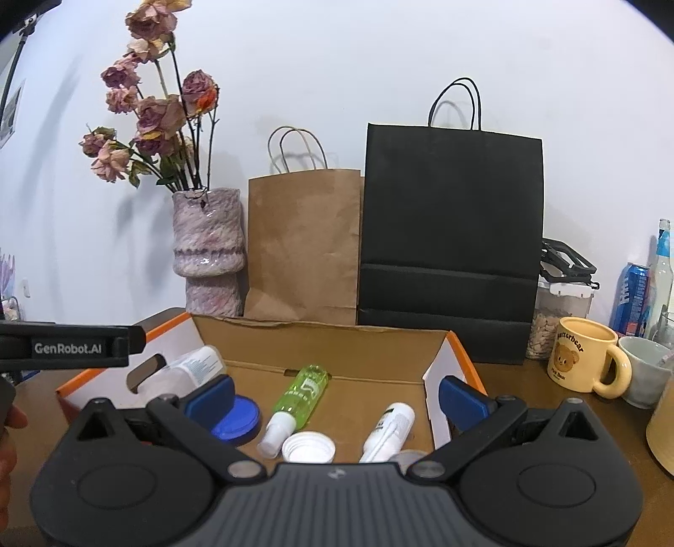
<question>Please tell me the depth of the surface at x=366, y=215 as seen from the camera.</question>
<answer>415 millimetres</answer>
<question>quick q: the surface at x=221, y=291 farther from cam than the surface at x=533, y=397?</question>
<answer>yep</answer>
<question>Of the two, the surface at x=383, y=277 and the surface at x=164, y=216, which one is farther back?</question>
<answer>the surface at x=164, y=216</answer>
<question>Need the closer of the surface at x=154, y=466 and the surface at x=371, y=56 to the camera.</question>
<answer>the surface at x=154, y=466</answer>
